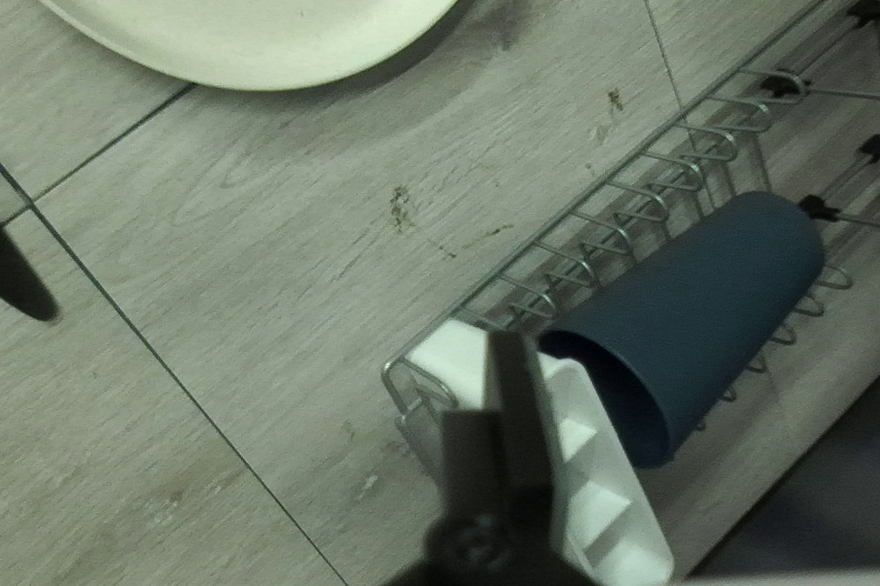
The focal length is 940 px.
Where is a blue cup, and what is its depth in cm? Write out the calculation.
Position in the image: (667, 332)
Edge pixels: (652, 256), (743, 368)
Apparent span = √((743 - 652)² + (368 - 256)²) = 144 px
Actual span ≈ 7.2 cm
Depth = focal length · actual span / apparent span = 940 · 7.2 / 144 = 47.0 cm
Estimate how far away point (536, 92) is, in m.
0.470
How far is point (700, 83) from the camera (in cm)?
52.6
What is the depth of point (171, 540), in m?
0.439
